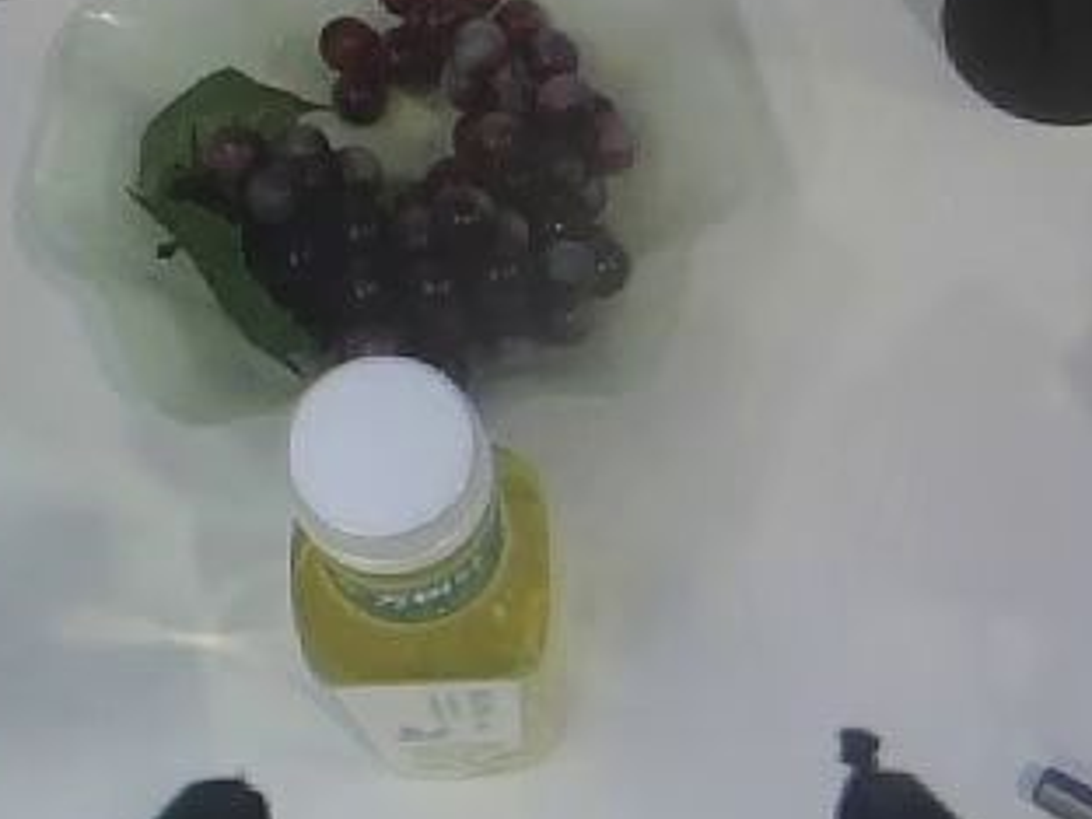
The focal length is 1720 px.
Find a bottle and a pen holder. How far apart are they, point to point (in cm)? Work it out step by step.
Bottle: at (421, 523), depth ≈ 32.8 cm
Pen holder: at (1076, 5), depth ≈ 52.3 cm
Gap in the image plane ≈ 23.9 cm
Depth gap = 52.3 - 32.8 = 19.5 cm
Distance = √(gap in the image plane² + depth gap²) = √(23.9² + 19.5²) = 30.8 cm
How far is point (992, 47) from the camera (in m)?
0.564
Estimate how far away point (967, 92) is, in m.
0.587
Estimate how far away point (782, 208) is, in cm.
57.6
